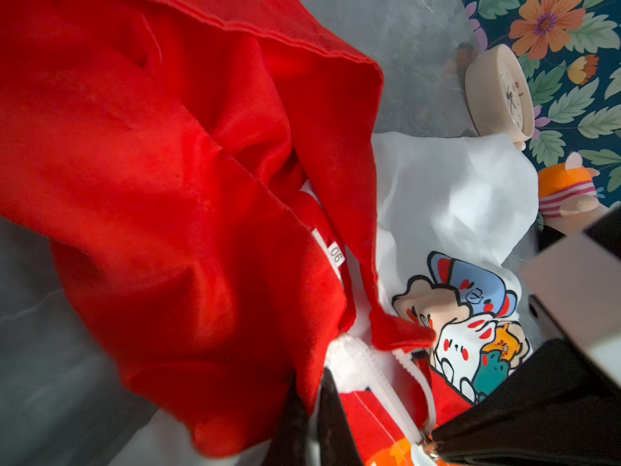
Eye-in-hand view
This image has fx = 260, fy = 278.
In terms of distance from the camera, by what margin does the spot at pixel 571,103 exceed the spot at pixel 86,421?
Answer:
31.2 cm
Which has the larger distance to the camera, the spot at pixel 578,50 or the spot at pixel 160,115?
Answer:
the spot at pixel 578,50
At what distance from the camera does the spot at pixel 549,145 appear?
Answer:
45.9 cm
